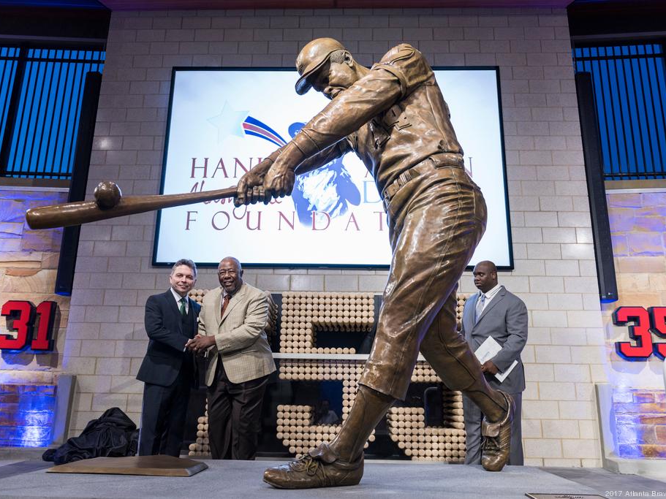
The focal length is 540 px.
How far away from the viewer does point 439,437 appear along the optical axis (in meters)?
5.01

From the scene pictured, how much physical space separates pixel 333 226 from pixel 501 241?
199 centimetres

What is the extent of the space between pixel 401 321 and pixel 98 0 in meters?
7.25

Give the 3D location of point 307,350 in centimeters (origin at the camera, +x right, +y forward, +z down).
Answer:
(-24, 503, 94)

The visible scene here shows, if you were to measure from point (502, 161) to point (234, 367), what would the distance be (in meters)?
4.20

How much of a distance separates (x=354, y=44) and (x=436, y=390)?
4.57m

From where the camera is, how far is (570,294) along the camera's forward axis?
6.35 m

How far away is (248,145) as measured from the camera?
674 cm

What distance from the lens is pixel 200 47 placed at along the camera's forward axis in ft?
23.9

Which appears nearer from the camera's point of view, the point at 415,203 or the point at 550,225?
the point at 415,203

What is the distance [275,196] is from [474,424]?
3393 millimetres

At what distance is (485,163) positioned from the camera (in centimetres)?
667

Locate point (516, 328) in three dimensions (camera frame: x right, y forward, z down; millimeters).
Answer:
(1600, 4775, 689)

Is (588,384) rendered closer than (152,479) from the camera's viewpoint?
No

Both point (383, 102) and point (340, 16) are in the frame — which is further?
point (340, 16)

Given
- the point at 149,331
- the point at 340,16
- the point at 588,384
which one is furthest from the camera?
the point at 340,16

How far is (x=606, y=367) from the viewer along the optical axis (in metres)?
6.21

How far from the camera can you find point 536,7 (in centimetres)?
745

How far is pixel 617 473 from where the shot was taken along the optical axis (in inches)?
217

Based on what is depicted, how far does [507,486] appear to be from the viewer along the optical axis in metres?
2.11

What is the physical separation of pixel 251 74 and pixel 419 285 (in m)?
5.63

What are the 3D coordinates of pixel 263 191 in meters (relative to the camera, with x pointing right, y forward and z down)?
(-0.29, 2.22, -0.24)

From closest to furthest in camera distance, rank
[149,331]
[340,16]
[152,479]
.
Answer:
[152,479] < [149,331] < [340,16]
